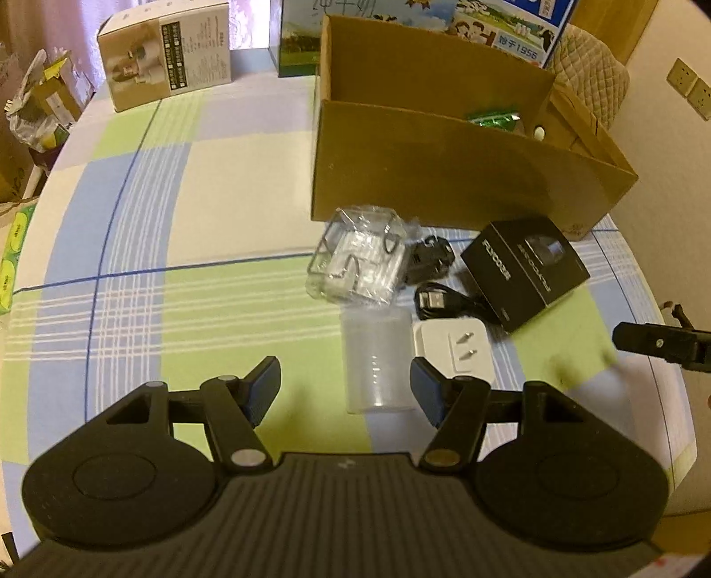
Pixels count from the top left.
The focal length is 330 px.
Question: Ranking the surface at column 268, row 94 and the surface at column 559, row 258 by distance from the camera, which comes out farther?
Answer: The surface at column 268, row 94

Question: What's the camera's distance to the surface at column 509, row 377? Roughly is fine.
Answer: 10 inches

Question: In three-dimensional space, how far apart are the surface at column 559, row 258 and the surface at column 581, row 105? Roughly is fine.
Answer: 9 inches

Question: How far is the surface at column 289, row 355 away from the surface at column 98, row 158? Roughly is fine.
Answer: 14 inches

Question: If you stretched a string from the surface at column 381, row 256 straight to the surface at column 509, row 377, how long would it be? Roughly is fine.
Answer: 6 inches

Question: Which sits in front relative to the camera, the surface at column 381, row 256 or the surface at column 581, row 105?
Answer: The surface at column 381, row 256

Question: Can you tell me which is farther away, the surface at column 98, row 158 or the surface at column 289, row 355?
Answer: The surface at column 98, row 158

